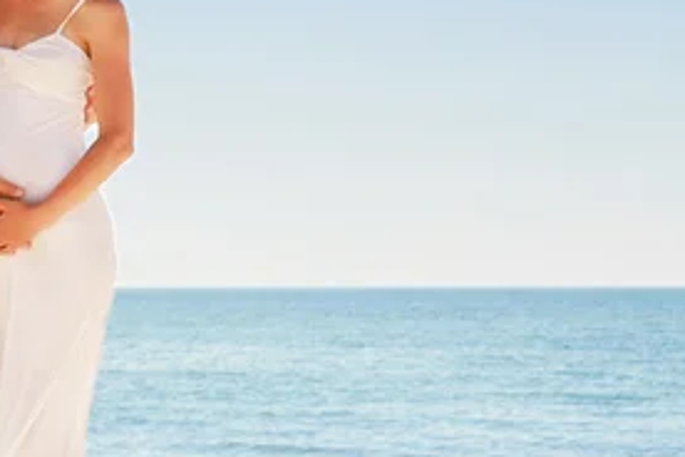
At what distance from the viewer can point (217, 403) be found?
28.3m

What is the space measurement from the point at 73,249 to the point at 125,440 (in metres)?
17.6

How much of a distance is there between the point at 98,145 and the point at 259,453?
51.8ft

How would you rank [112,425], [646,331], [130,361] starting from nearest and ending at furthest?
[112,425] < [130,361] < [646,331]

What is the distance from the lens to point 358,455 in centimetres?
1888

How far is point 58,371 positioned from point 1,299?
0.85 ft

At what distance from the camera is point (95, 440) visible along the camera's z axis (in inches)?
839

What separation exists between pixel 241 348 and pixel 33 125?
4441 centimetres

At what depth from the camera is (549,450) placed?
19863 mm

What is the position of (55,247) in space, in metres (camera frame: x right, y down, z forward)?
(-0.78, 0.05, 4.14)

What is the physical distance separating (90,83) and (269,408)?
76.6 feet

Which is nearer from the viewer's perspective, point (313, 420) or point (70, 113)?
point (70, 113)

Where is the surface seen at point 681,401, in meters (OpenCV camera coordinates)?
(6.34, 3.23, 28.87)

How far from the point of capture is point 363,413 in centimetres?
2610

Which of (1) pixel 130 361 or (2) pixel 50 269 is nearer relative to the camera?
(2) pixel 50 269

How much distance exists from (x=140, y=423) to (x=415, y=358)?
1814cm

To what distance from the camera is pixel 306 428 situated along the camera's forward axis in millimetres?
23475

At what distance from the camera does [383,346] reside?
50.4 metres

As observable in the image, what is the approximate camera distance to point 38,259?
4.11 m

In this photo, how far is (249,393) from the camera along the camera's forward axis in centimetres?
3061

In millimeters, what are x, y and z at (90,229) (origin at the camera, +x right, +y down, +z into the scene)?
(-694, 4, 4178)

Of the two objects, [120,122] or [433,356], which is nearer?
[120,122]

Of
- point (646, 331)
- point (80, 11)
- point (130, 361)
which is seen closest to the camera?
point (80, 11)
